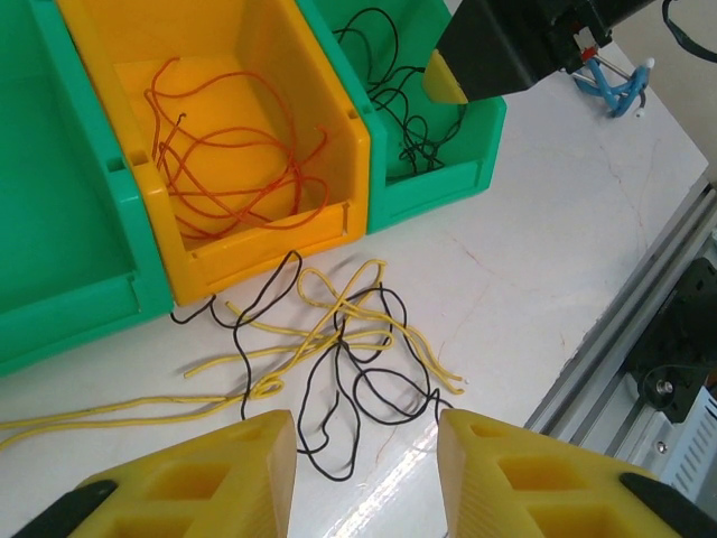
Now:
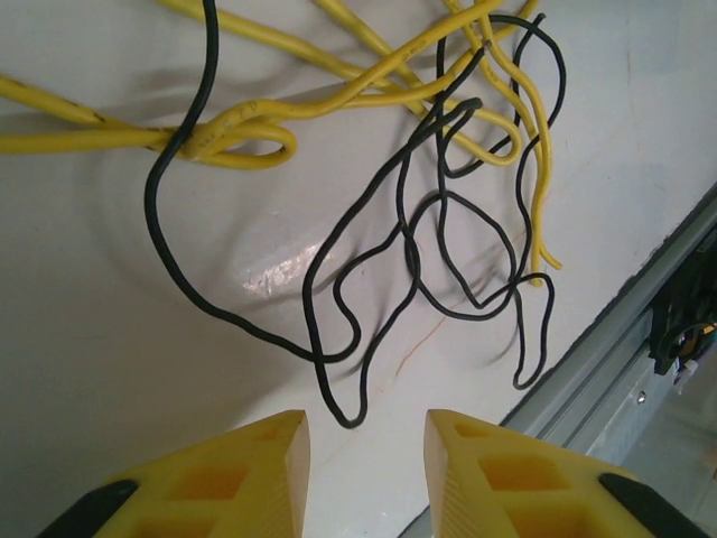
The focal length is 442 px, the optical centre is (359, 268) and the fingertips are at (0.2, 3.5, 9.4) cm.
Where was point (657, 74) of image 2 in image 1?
[501, 248]
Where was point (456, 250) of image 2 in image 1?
[387, 393]
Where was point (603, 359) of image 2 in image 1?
[589, 416]
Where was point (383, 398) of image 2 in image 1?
[372, 476]
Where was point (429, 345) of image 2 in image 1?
[392, 443]
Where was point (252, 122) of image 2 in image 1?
[268, 381]
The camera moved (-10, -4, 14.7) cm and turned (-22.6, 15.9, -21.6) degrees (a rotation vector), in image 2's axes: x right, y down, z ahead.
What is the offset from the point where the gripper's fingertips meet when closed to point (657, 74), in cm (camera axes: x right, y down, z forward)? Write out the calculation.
Same point in image 1: (501, 248)
Lens distortion: small
Without the rotation = (501, 248) rotated by (22.6, -15.9, 21.6) degrees = (412, 104)
Disparity in x = 412 - 657 = -245 px
Pixels from centre = 412 - 359 = 53 px
Depth = (focal length * move right - pixels from centre * move ahead) / disparity = (442 * (-10) - 53 * 14.7) / (-245) = (-4420 - 779.1) / (-245) = -5199.1 / (-245) = 21.2 cm
Right of the camera: about 14.5 cm
Down from the camera: about -9.4 cm
From the fingertips = (right, down, depth) - fingertips = (14.5, -9.4, 21.2) - (0.2, 3.5, 9.4) = (14.3, -12.9, 11.8) cm
Between the fingers? no
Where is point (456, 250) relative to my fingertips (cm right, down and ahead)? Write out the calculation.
Same point in image 1: (387, 393)
Lens distortion: small
Without the rotation = (387, 393) rotated by (22.6, -15.9, 21.6) degrees = (250, 197)
Disparity in x = 250 - 456 = -206 px
Pixels from centre = 250 - 359 = -109 px
Depth = (focal length * move right - pixels from centre * move ahead) / disparity = (442 * (-10) - (-109) * 14.7) / (-206) = (-4420 - (-1602.3)) / (-206) = -2817.7 / (-206) = 13.7 cm
Right of the camera = (x - centre x) * depth / focal length = (456 - 359) * 13.7 / 442 = 3.0 cm
Down from the camera = (y - centre y) * depth / focal length = (250 - 268) * 13.7 / 442 = -0.6 cm
From the fingertips = (right, down, depth) - fingertips = (3.0, -0.6, 13.7) - (0.2, 3.5, 9.4) = (2.8, -4.1, 4.3) cm
Between the fingers? no
